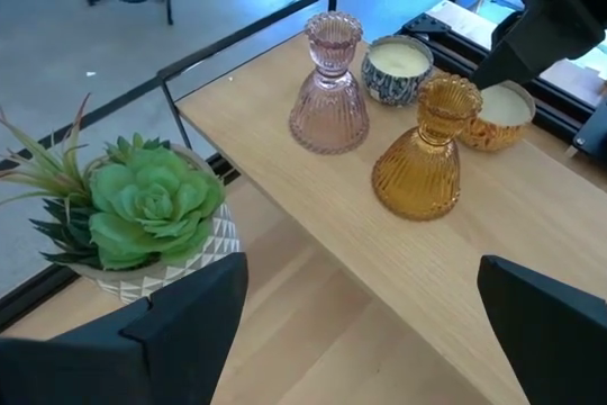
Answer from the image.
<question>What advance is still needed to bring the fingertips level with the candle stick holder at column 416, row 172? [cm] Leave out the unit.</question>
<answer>15.3</answer>
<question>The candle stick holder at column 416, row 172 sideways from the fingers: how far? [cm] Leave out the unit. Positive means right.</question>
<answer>5.1</answer>
